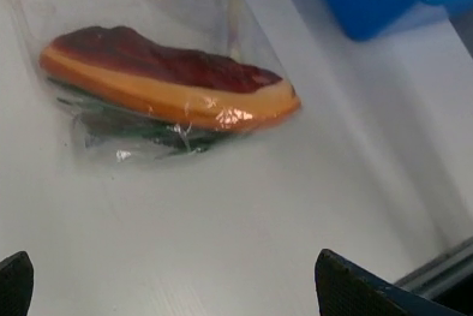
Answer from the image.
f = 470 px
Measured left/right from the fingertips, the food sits 0.014 metres right.
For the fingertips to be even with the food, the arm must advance 0.277 metres.
